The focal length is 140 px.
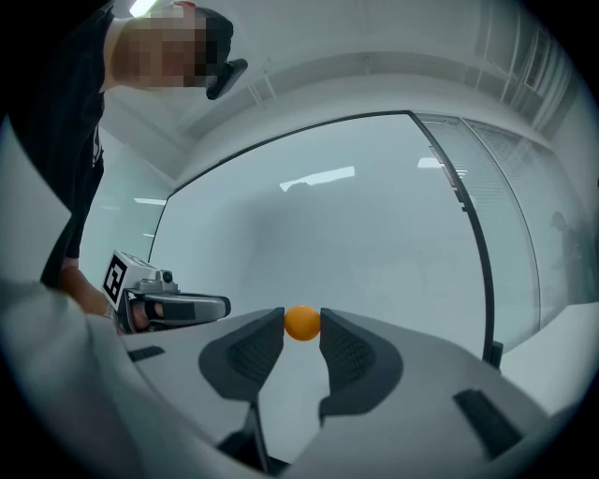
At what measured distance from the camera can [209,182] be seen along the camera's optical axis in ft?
1.541

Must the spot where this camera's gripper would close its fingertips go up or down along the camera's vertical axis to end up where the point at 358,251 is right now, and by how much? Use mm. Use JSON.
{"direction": "up", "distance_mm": 34}

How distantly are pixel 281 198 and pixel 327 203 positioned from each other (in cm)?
10.6

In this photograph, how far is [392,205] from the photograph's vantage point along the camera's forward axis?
0.216m

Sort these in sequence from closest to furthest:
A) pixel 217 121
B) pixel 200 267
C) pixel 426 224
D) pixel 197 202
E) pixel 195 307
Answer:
pixel 195 307, pixel 426 224, pixel 200 267, pixel 197 202, pixel 217 121

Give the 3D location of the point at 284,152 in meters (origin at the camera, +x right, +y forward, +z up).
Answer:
(-0.044, 0.358, 0.241)

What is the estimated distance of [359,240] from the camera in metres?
0.222

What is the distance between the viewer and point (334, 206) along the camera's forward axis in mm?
257

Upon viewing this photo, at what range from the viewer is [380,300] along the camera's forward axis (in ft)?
0.601

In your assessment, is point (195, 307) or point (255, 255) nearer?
point (195, 307)

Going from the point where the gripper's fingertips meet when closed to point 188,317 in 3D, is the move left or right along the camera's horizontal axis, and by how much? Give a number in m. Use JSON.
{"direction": "left", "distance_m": 0.117}

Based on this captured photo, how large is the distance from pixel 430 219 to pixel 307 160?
28.6 cm

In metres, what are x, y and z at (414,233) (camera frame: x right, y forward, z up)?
(0.183, 0.191, 0.009)

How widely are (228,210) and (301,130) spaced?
318mm

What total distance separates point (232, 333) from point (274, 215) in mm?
260

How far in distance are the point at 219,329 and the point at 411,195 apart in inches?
12.15

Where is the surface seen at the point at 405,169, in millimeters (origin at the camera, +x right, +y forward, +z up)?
(208, 223, 136)

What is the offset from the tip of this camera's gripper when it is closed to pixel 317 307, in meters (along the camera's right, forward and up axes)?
(0.036, 0.107, -0.057)

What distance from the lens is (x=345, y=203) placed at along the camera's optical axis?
25.1cm

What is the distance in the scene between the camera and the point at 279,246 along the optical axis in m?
0.274

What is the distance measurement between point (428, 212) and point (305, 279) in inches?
9.45

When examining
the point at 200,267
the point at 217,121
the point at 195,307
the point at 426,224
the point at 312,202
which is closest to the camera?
the point at 195,307

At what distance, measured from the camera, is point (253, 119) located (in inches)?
51.49

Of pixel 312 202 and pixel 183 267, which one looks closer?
pixel 312 202

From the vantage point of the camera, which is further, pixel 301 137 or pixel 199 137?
pixel 199 137

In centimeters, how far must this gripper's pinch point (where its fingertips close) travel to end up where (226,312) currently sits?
9.8

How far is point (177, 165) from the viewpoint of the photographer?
159.1 cm
